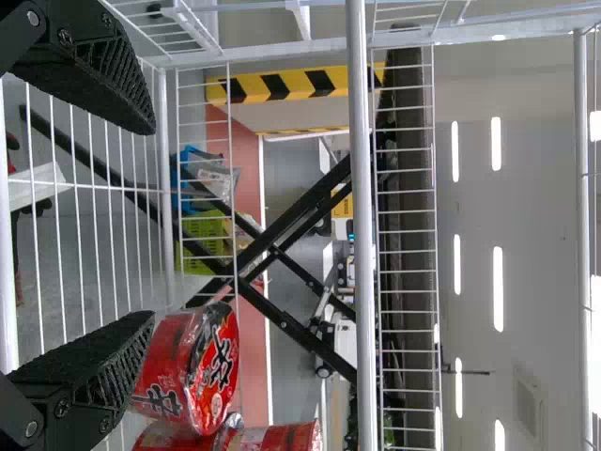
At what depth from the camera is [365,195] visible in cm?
23.3

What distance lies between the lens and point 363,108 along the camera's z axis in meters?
0.234

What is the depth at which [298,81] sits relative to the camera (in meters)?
1.527

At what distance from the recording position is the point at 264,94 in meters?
1.549

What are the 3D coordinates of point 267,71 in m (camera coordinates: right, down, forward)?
(-0.137, -0.632, 1.549)

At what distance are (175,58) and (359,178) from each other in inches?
16.21

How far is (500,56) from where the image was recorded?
4.504 ft

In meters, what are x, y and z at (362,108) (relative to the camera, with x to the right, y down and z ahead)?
(0.040, -0.072, 0.234)

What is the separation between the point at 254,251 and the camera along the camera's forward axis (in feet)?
2.256

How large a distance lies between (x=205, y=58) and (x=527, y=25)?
415 mm

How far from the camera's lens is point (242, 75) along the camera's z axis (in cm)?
155.7

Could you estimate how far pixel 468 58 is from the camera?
4.574ft

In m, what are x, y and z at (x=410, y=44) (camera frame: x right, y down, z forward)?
(0.142, -0.227, 0.470)

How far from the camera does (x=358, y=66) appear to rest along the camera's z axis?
0.232 metres
